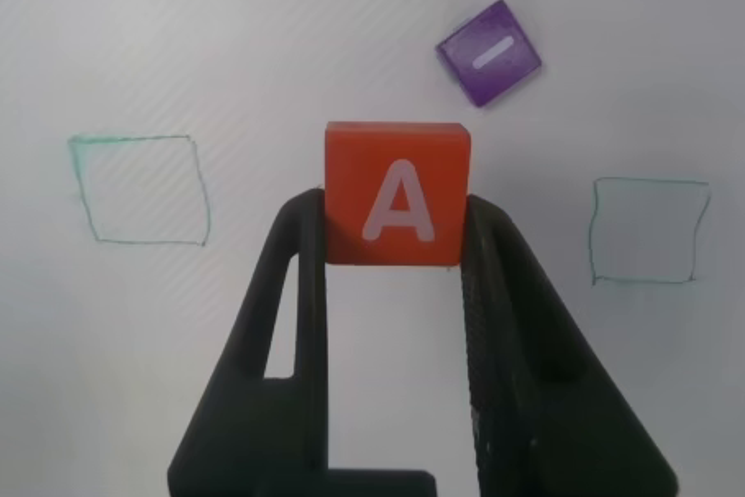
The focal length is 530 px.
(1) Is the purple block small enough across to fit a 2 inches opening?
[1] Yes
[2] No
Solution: [1] Yes
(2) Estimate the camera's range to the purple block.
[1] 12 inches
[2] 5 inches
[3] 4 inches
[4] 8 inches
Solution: [4] 8 inches
